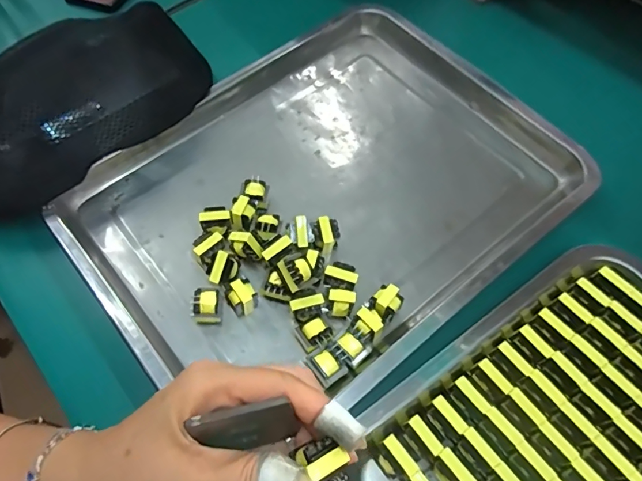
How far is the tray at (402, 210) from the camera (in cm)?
38.3
